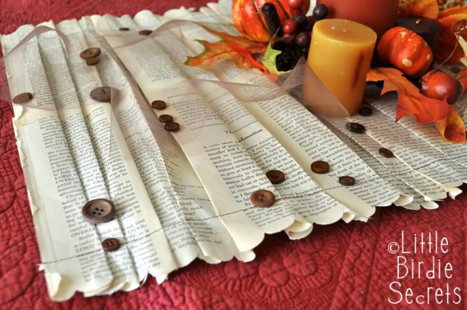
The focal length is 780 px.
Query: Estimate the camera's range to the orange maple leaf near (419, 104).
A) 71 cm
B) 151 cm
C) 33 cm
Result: A
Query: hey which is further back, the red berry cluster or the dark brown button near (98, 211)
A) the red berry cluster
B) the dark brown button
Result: A
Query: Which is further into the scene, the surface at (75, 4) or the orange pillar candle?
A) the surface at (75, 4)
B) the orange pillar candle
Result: A
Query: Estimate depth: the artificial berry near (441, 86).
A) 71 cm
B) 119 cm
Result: A
